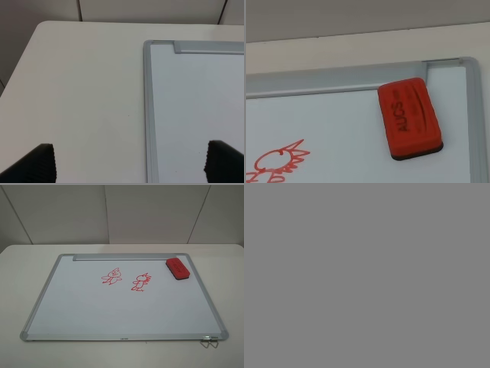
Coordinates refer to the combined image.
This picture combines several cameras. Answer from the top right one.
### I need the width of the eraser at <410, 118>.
5.6 cm.

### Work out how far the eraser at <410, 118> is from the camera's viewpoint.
51.8 cm.

